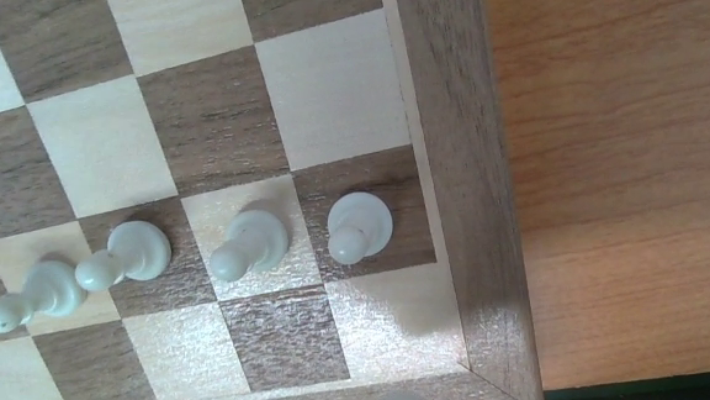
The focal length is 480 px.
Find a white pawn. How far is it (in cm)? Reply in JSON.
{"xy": [138, 251], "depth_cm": 12.0}
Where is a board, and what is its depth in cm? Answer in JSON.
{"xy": [181, 101], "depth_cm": 11.6}
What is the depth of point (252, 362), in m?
0.14
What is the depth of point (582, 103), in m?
0.13
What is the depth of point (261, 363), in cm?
13.9
